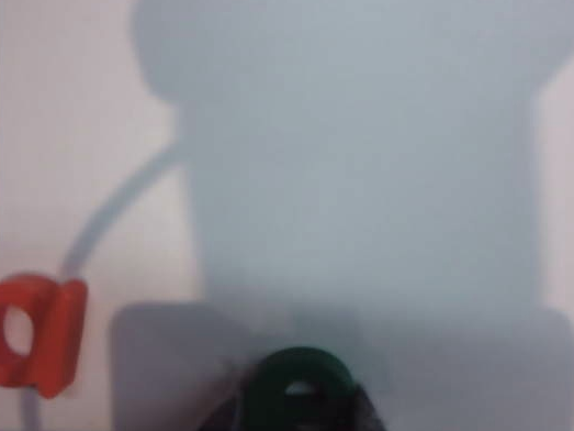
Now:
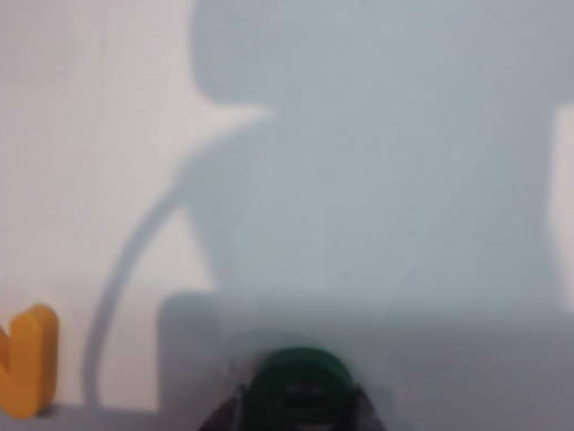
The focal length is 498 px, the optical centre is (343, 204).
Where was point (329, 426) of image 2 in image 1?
moved
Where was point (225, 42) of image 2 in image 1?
out of view
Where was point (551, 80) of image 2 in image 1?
out of view
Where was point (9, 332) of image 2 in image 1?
out of view
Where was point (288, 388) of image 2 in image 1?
moved
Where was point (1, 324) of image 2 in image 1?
out of view
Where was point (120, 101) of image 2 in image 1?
out of view
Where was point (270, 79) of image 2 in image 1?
out of view
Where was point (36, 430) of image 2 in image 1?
out of view
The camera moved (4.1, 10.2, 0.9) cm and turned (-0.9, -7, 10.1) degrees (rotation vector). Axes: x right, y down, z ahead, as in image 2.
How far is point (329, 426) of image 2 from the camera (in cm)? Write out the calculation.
Same point in image 1: it moved, so can't triangulate
Estimated depth ≈ 9.5 cm
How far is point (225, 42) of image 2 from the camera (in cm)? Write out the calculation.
Same point in image 1: out of view, so can't triangulate
Estimated depth ≈ 9.7 cm
